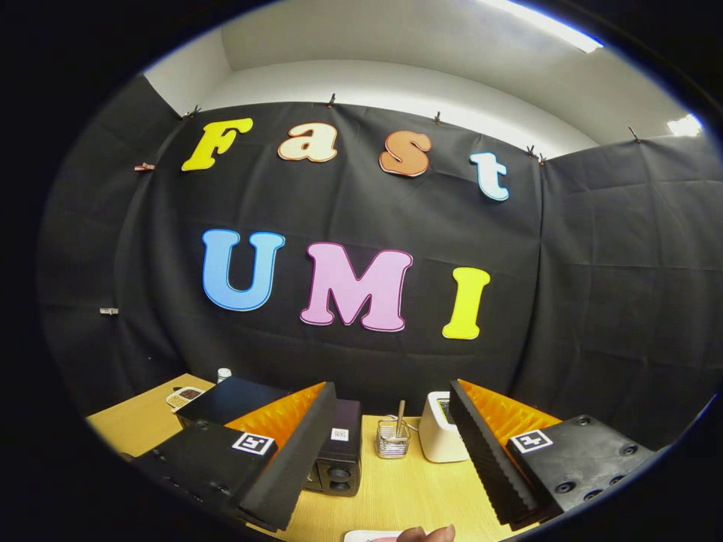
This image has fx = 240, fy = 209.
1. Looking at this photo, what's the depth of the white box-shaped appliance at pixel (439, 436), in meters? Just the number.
0.398
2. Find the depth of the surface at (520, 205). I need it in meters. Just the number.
0.805
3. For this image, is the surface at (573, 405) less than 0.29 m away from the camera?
No.
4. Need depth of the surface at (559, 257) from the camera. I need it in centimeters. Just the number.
72.6
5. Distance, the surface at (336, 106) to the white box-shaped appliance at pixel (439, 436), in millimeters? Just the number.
1313
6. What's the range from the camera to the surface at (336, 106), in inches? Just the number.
30.9
